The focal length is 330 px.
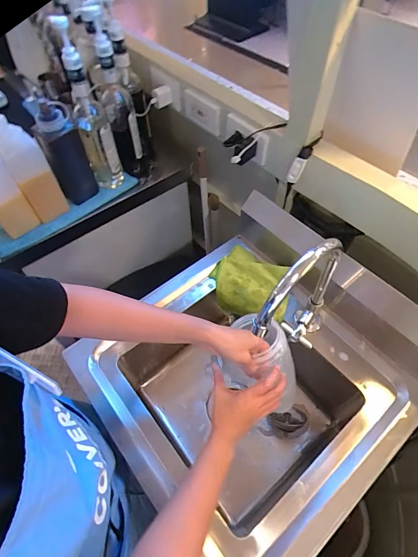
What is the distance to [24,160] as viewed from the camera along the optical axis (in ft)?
2.314

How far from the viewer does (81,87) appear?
27.15 inches

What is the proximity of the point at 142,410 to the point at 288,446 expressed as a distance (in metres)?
0.340

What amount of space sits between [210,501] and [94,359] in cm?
31.2

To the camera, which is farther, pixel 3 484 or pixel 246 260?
pixel 246 260

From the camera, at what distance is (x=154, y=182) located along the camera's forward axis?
2.968 feet

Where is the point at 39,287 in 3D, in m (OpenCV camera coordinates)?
(-0.204, 0.010, 0.391)

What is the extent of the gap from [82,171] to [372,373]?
0.783 meters

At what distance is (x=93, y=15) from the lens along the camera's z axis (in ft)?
2.254

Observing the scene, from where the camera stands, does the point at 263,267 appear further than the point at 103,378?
Yes

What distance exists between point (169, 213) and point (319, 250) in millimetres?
674

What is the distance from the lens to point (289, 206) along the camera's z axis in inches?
28.29

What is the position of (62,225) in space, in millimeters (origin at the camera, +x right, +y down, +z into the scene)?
(-366, -133, 814)

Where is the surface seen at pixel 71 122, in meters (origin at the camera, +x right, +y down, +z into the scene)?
(-0.304, -0.343, 0.718)

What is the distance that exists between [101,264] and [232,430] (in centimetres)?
77.9

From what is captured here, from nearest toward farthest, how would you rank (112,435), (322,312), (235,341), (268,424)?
(235,341), (112,435), (322,312), (268,424)

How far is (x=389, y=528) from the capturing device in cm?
83.4

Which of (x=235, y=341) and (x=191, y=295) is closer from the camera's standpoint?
(x=235, y=341)

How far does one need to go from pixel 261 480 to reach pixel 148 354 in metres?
0.355

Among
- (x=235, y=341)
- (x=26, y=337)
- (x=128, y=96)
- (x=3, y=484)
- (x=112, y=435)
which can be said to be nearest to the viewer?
(x=3, y=484)

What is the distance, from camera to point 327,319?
2.180 feet

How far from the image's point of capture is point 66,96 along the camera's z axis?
96.2 cm

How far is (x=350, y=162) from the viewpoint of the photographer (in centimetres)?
61.8
